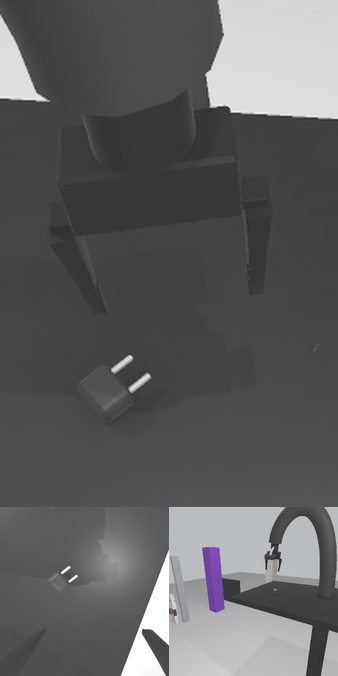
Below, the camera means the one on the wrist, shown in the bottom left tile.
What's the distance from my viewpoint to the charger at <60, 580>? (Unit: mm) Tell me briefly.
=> Along the camera's viewing axis, the charger at <60, 580> is 203 millimeters out.
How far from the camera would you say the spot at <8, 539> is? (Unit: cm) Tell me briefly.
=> The spot at <8, 539> sits 19.7 centimeters from the camera.
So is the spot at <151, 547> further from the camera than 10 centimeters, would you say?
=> Yes
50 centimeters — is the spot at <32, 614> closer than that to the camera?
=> Yes
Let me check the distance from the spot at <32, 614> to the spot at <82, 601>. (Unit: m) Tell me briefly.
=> Between the spot at <32, 614> and the spot at <82, 601>, the distance is 0.103 meters.
